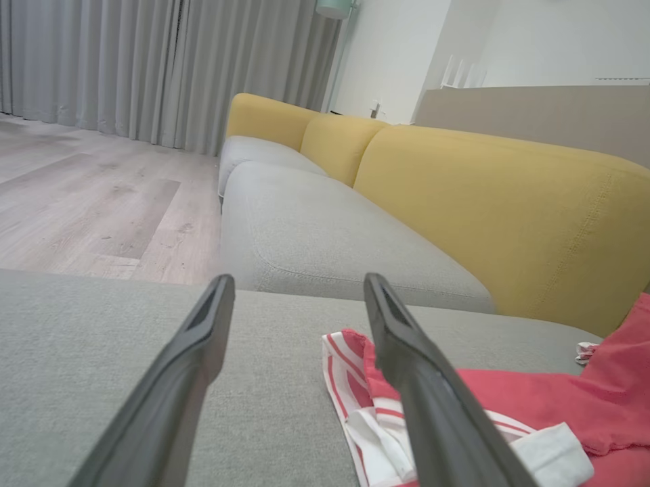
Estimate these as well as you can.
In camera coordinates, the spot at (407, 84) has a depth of 1984 millimetres.
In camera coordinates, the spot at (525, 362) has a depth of 392 millimetres.
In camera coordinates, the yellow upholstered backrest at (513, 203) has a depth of 811 millimetres.
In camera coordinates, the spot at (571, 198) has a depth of 700 millimetres.
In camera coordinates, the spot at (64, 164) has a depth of 1834 millimetres.
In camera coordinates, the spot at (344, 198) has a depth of 1126 millimetres.
